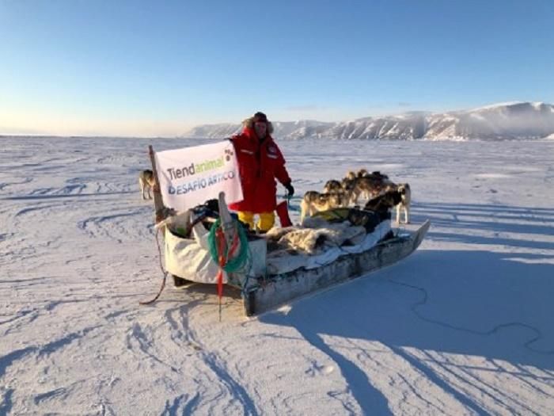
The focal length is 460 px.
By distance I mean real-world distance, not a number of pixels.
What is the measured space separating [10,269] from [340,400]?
3.56 metres

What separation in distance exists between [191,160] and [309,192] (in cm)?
345

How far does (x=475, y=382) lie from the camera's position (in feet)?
8.52

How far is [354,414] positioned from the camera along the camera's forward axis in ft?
7.50

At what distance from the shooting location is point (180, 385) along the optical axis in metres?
2.50

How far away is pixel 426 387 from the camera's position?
2545 millimetres

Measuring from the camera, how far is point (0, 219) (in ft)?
23.0

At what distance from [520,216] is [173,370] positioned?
22.5 feet

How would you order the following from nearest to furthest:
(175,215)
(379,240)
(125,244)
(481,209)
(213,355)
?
(213,355), (175,215), (379,240), (125,244), (481,209)

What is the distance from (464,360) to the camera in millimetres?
2846

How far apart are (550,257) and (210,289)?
12.3ft

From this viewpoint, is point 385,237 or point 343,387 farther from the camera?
point 385,237

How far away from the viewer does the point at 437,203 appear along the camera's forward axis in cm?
908

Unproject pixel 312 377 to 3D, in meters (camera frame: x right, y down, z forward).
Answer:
(0.20, 0.96, 2.61)

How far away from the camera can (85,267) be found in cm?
459

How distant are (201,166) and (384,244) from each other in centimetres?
195

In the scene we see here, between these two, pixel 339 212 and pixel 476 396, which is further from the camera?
pixel 339 212

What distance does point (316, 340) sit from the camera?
3.07 meters

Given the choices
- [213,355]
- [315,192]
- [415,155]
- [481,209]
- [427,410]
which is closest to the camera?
[427,410]

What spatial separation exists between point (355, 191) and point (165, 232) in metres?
5.06

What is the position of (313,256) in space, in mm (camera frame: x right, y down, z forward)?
(298, 390, 3730)

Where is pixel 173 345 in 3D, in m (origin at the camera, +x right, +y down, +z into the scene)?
(-0.66, 0.88, 2.97)

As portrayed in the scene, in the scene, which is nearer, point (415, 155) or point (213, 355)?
point (213, 355)
